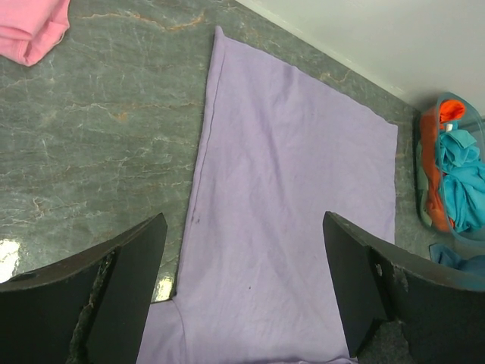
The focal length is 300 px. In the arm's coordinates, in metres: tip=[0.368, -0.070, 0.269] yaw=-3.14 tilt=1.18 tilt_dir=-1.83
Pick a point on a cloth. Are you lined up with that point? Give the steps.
Cloth: at (292, 151)
Where the gripper would land if lowered vertically: (137, 238)
Gap right in the image ≈ 0.245 m
Gap up in the image ≈ 0.154 m
Image right, in the arm's axes = (cos(yaw), sin(yaw)) = (cos(-3.14), sin(-3.14)) = (-1.000, -0.002)
Image up, in the arm's axes = (-sin(yaw), cos(yaw)) = (0.002, -1.000)
Move = gap right × image right + gap up × image up = 0.245 × (-1.000, -0.002) + 0.154 × (0.002, -1.000) = (-0.245, -0.154) m
New position = tip + move = (0.368, -0.070) + (-0.245, -0.154) = (0.123, -0.224) m
Length of the move = √((-0.245)² + (-0.154)²) = 0.289 m
Lined up (within 0.02 m)? 0.289 ≥ 0.02, so no
